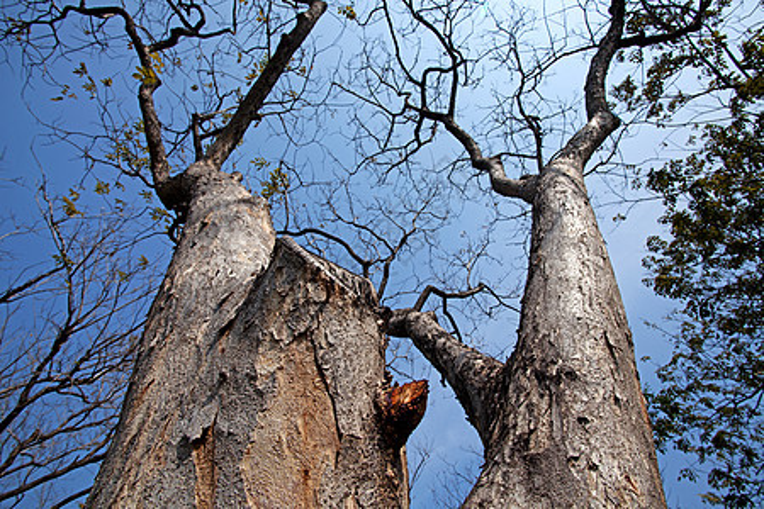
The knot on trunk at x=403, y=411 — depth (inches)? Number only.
73.9
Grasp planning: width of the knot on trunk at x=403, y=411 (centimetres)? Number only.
14.8
